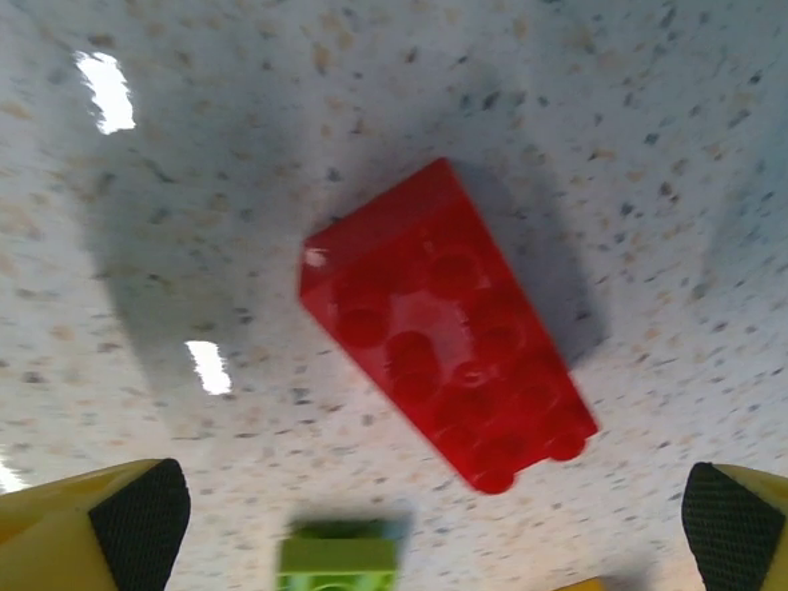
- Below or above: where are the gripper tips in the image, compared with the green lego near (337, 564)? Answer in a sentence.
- The gripper tips appear above the green lego near (337, 564) in the image.
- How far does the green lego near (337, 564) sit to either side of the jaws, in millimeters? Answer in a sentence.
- The left-right offset of the green lego near (337, 564) with respect to the end effector is 25 mm to the left.
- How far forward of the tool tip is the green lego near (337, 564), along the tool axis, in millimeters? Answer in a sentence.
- The fingertips would come level with the green lego near (337, 564) after a forward move of 20 mm.
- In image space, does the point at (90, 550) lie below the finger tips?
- Yes.
